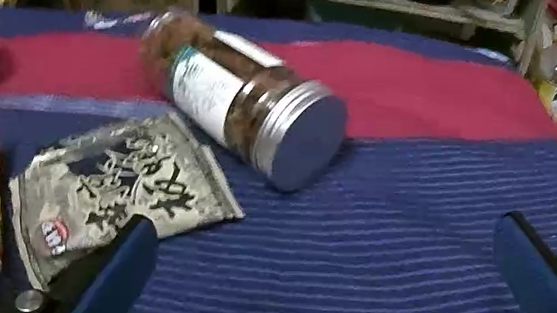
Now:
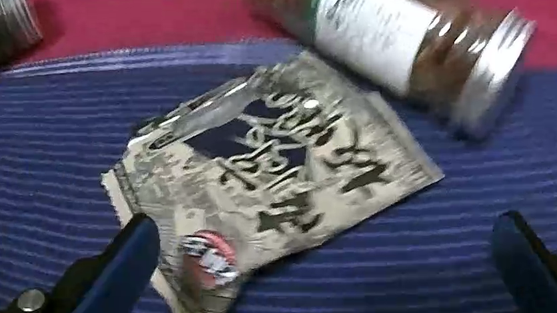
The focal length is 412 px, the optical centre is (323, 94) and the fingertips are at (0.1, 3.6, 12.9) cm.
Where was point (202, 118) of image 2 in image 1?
[83, 149]
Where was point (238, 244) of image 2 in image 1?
[71, 230]
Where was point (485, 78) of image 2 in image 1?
[270, 135]
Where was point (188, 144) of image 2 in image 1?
[68, 165]
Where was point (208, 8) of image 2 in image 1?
[117, 72]
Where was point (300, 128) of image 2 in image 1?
[140, 162]
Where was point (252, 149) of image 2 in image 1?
[104, 173]
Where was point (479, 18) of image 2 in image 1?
[282, 87]
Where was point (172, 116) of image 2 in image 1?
[65, 145]
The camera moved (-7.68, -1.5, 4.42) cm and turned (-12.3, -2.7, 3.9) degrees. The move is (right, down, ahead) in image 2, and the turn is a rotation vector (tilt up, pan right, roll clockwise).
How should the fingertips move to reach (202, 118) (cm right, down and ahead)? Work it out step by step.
Match in image 1: (83, 149)
Lens distortion: too large to triangulate
Depth ≈ 17.3 cm
Right of the camera = (x - centre x) * depth / focal length = (202 - 323) * 17.3 / 412 = -5.1 cm
Down from the camera = (y - centre y) * depth / focal length = (118 - 94) * 17.3 / 412 = 1.0 cm
From the fingertips = (right, down, depth) - fingertips = (-5.1, 1.0, 17.3) - (0.1, 3.6, 12.9) = (-5.2, -2.6, 4.4) cm
Between the fingers? no
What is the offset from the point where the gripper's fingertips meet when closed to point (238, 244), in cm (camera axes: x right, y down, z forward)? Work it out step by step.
Match in image 1: (71, 230)
Lens distortion: too large to triangulate
Depth ≈ 12.8 cm
Right of the camera ≈ -2.8 cm
Down from the camera ≈ 4.9 cm
From the fingertips = (right, down, depth) - fingertips = (-2.8, 4.9, 12.8) - (0.1, 3.6, 12.9) = (-2.9, 1.3, -0.1) cm
Between the fingers? maybe
